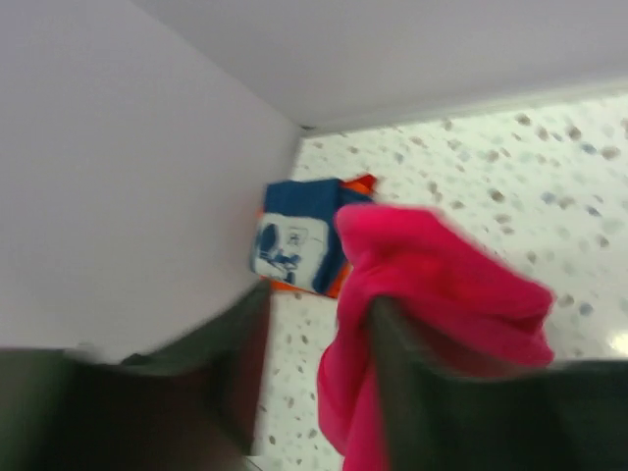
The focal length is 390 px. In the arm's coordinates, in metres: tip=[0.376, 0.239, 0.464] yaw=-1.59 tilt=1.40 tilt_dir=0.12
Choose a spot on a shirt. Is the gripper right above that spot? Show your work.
Shirt: pixel (432, 286)
Going straight down, the gripper lands at: (564, 388)
Error right in the image ~ 0.037 m (measured parallel to the ground, though from here the point appears left of the landing spot)
Error up in the image ~ -0.001 m
Image right, in the arm's axes = (cos(yaw), sin(yaw)) = (cos(-1.59), sin(-1.59)) = (-0.019, -1.000)
Image up, in the arm's axes = (-sin(yaw), cos(yaw)) = (1.000, -0.019)
Move = error right * image right + error up * image up = 0.037 * (-0.019, -1.000) + (-0.001) * (1.000, -0.019) = (-0.002, -0.037) m
Goal = tip + move = (0.376, 0.239) + (-0.002, -0.037) = (0.374, 0.202) m
Distance to move = sqrt((-0.002)**2 + (-0.037)**2) = 0.037 m
Lined up (within 0.02 m)? 0.037 >= 0.02, so no
